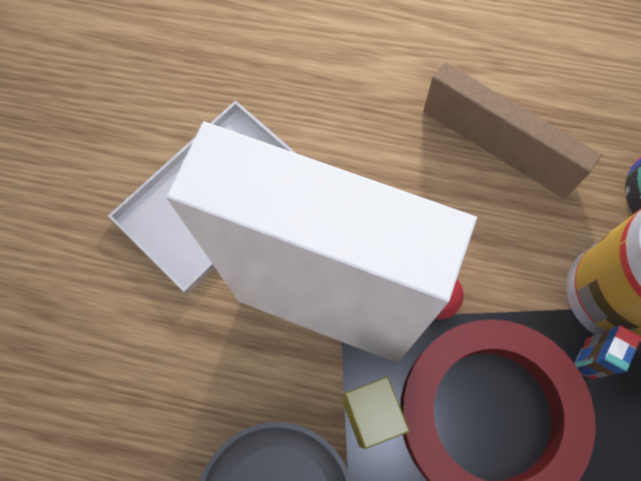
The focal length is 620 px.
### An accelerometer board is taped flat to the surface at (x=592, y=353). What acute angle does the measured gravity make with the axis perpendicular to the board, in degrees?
90°

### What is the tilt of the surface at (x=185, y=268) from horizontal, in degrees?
0°

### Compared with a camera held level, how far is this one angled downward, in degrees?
72°

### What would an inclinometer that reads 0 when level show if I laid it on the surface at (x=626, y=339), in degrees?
0°

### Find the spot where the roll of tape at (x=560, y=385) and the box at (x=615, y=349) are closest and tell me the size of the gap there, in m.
0.006m

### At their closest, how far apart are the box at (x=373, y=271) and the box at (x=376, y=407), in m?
0.019m

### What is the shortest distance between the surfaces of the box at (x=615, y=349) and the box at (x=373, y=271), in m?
0.104m

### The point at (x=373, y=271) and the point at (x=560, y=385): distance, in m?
0.205m

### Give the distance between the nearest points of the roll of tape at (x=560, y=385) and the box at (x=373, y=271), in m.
0.009m

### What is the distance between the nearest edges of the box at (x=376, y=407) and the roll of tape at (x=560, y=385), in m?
0.004m

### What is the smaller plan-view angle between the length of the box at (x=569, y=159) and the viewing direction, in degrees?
50°

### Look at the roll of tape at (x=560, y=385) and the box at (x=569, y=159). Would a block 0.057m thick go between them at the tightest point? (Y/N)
Y

